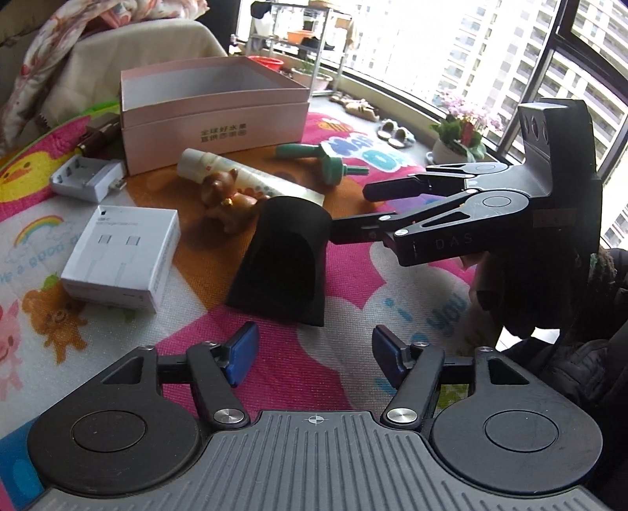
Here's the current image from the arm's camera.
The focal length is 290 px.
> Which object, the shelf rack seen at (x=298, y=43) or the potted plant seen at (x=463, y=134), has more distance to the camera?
shelf rack
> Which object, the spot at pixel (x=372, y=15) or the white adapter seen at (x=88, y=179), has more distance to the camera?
spot at pixel (x=372, y=15)
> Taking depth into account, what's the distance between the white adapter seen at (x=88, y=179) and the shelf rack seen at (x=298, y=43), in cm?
234.2
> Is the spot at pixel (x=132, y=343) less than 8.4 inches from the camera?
yes
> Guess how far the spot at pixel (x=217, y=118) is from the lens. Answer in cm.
24.9
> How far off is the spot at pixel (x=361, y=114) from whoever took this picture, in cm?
192.7
